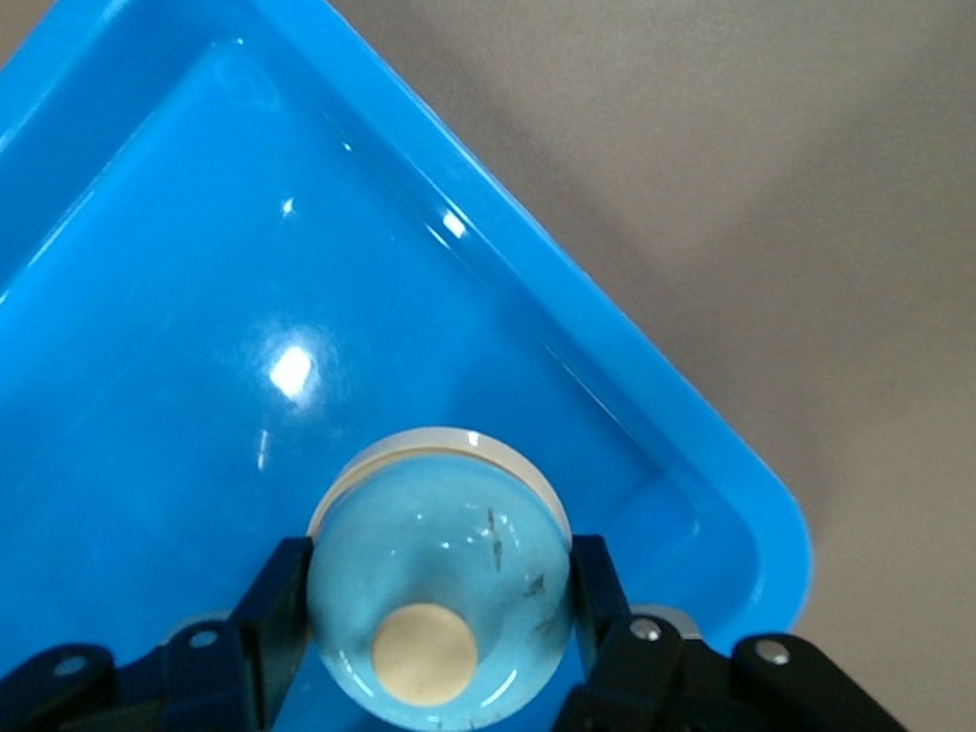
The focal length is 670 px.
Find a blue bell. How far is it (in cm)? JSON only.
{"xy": [439, 597], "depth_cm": 12.3}
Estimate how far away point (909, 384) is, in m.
0.20
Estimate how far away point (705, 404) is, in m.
0.18
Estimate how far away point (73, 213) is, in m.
0.21
